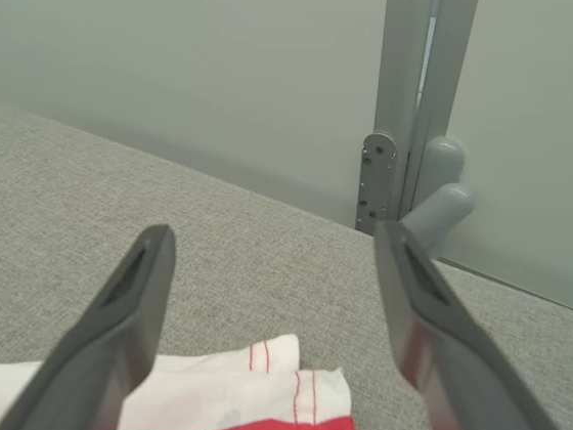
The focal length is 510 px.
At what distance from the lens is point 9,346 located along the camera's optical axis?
0.198m

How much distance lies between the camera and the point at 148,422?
0.577 feet

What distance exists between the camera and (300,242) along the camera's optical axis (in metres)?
0.254

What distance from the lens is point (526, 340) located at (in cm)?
22.3

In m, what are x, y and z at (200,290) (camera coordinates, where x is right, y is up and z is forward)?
(-0.039, -0.034, 0.230)

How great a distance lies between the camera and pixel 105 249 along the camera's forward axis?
9.69 inches

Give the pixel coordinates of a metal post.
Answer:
(422, 36)

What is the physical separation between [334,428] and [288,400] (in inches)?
0.71

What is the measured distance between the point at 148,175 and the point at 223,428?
159mm

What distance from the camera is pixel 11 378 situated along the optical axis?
18.5cm

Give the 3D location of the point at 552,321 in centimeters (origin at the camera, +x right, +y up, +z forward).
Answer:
(11.4, -4.6, 22.4)

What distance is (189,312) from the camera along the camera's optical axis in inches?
8.55

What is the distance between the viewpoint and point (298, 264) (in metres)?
0.251
